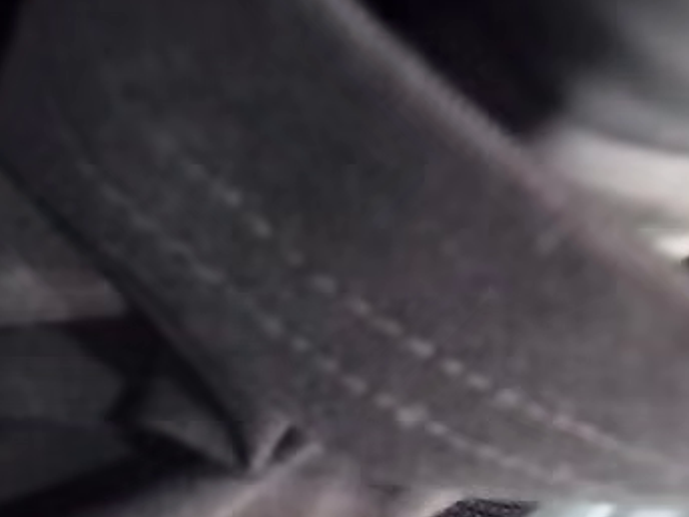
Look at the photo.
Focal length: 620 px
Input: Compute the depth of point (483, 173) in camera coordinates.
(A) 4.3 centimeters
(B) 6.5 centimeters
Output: (B)
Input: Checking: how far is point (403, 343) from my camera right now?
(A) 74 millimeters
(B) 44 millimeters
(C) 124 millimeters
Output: (A)
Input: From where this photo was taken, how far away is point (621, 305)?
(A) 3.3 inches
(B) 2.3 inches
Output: (B)
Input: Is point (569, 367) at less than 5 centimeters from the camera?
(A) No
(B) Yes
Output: (A)
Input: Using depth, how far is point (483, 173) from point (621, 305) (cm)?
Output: 1.9 centimeters
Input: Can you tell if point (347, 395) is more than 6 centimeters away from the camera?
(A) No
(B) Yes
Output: (B)
